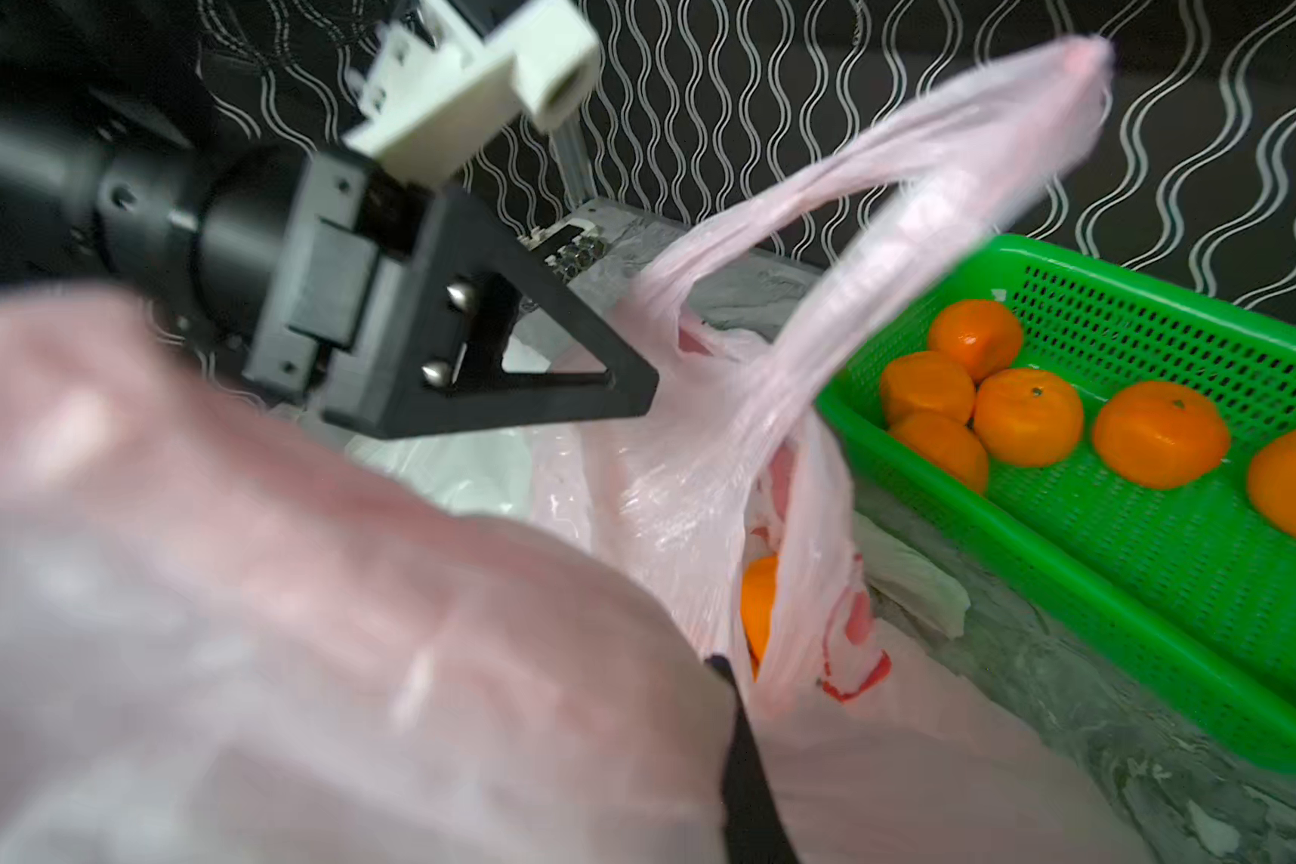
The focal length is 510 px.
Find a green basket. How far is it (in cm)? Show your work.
Location: (1286, 639)
Opposite edges: (1116, 663), (1254, 313)
Apparent size = √((1254 - 1116)² + (663 - 313)²) = 376 px
True size ≈ 25.6 cm
Depth = focal length · true size / apparent size = 510 · 25.6 / 376 = 34.7 cm
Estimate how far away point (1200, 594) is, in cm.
33.9
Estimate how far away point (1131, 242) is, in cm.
44.4
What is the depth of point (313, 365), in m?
0.131
